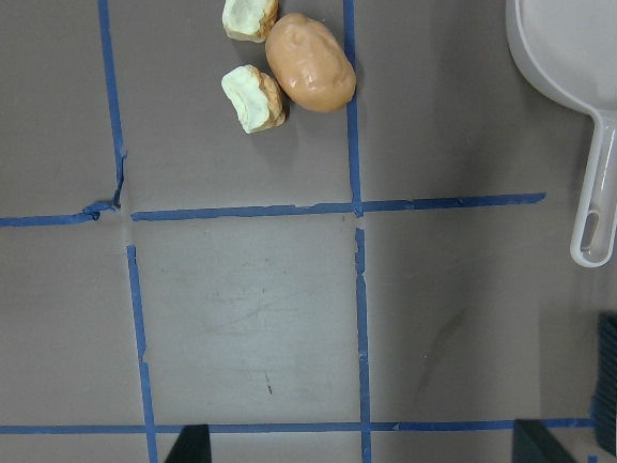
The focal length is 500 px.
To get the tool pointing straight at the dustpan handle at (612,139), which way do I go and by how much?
Shift it 23.0 centimeters to the right and 12.7 centimeters up.

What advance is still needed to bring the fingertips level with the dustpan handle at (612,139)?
About 27.1 centimeters.

